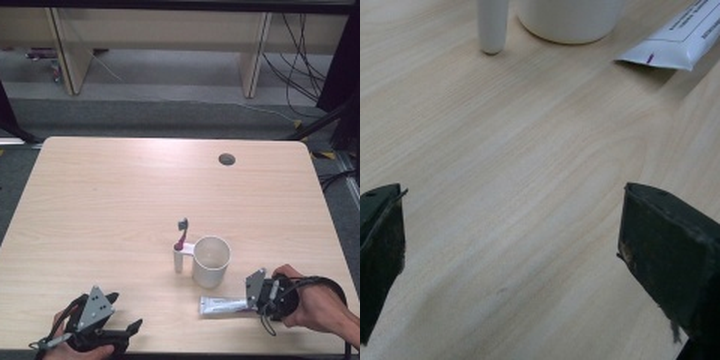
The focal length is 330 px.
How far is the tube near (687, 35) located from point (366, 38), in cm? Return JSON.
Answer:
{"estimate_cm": 20.7}
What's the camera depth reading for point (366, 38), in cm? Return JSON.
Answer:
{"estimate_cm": 20.4}
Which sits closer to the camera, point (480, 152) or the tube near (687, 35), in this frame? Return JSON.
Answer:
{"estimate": "point (480, 152)"}
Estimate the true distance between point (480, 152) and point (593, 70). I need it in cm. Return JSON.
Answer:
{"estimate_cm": 9.9}
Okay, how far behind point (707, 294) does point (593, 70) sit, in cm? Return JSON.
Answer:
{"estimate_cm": 14.2}
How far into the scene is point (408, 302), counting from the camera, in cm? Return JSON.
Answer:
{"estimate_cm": 11.6}
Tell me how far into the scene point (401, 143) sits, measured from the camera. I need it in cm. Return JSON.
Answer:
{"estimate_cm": 15.8}
